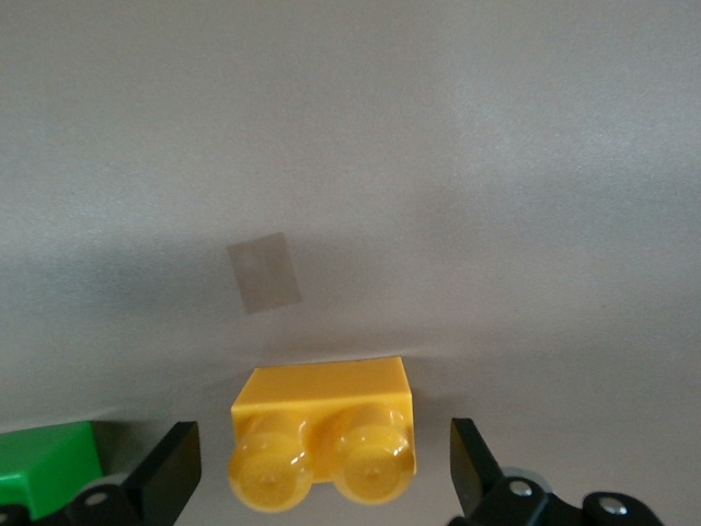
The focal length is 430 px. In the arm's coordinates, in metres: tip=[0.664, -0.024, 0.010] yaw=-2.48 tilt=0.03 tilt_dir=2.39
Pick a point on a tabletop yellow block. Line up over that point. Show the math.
Tabletop yellow block: pixel (325, 431)
Spot straight below the gripper: (327, 428)
Gap right in the image ≈ 0.000 m
Gap up in the image ≈ 0.010 m
Image right, in the arm's axes = (cos(yaw), sin(yaw)) = (cos(-2.48), sin(-2.48)) = (-0.789, -0.614)
Image up, in the arm's axes = (-sin(yaw), cos(yaw)) = (0.614, -0.789)
Move = gap right · image right + gap up · image up = 0.000 · (-0.789, -0.614) + 0.010 · (0.614, -0.789) = (0.006, -0.008) m
Goal = tip + move = (0.664, -0.024) + (0.006, -0.008) = (0.670, -0.032) m
Distance to move = √(0.006² + (-0.008)²) = 0.010 m
Lined up before moving (within 0.02 m)? 0.010 < 0.02, so yes
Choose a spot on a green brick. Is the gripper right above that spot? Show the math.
Green brick: pixel (47, 470)
Spot straight below the gripper: (327, 428)
Gap right in the image ≈ -0.102 m
Gap up in the image ≈ -0.008 m
Image right, in the arm's axes = (cos(yaw), sin(yaw)) = (cos(-2.48), sin(-2.48)) = (-0.789, -0.614)
Image up, in the arm's axes = (-sin(yaw), cos(yaw)) = (0.614, -0.789)
Move = gap right · image right + gap up · image up = -0.102 · (-0.789, -0.614) + (-0.008) · (0.614, -0.789) = (0.076, 0.069) m
Goal = tip + move = (0.664, -0.024) + (0.076, 0.069) = (0.740, 0.045) m
Distance to move = √(0.076² + 0.069²) = 0.103 m
Lined up (within 0.02 m)? 0.103 ≥ 0.02, so no
